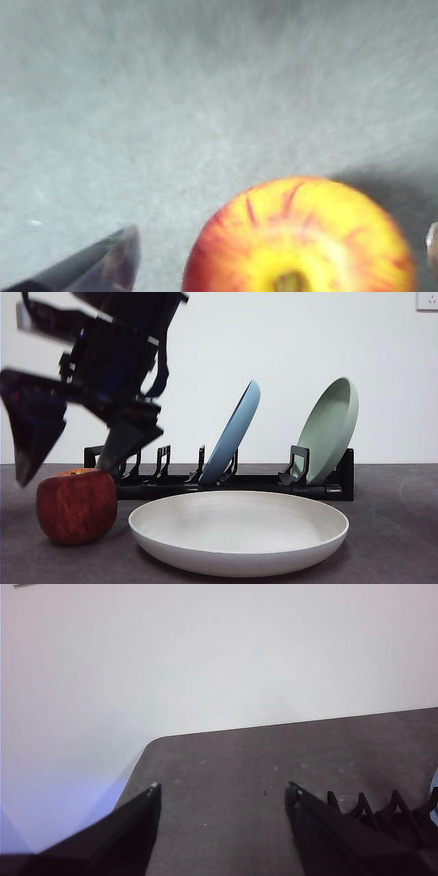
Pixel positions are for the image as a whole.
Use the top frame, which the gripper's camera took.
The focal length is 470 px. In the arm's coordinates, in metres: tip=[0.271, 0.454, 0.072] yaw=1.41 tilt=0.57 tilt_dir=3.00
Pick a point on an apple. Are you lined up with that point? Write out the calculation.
Apple: pixel (298, 283)
Spot straight below the gripper: (286, 237)
Offset right in the picture ≈ 0.003 m
Offset up in the picture ≈ -0.012 m
Picture right, in the arm's axes = (cos(yaw), sin(yaw)) = (cos(1.41), sin(1.41)) = (0.160, 0.987)
Picture up, in the arm's axes = (-sin(yaw), cos(yaw)) = (-0.987, 0.160)
Move = offset right × picture right + offset up × picture up = 0.003 × (0.160, 0.987) + (-0.012) × (-0.987, 0.160) = (0.012, 0.001) m
Target = tip + move = (0.271, 0.454) + (0.012, 0.001) = (0.283, 0.455) m
Length of the move = √(0.012² + 0.001²) = 0.012 m
Lined up (within 0.02 m)? 0.012 < 0.02, so yes
